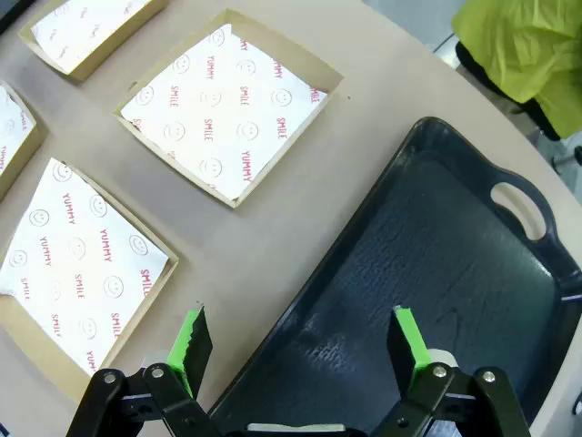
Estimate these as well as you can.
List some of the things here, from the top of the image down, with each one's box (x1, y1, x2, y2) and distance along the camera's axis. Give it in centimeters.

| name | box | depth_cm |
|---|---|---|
| white printed paper sheet | [32, 0, 149, 74] | 26.3 |
| brown cardboard box | [19, 0, 168, 81] | 24.9 |
| brown cardboard box | [115, 9, 343, 208] | 27.7 |
| white printed paper sheet | [121, 24, 326, 199] | 26.8 |
| brown cardboard box | [0, 79, 43, 200] | 22.5 |
| black plastic tray | [211, 118, 582, 432] | 26.9 |
| white printed paper sheet | [0, 159, 168, 374] | 22.9 |
| brown cardboard box | [0, 167, 178, 401] | 21.0 |

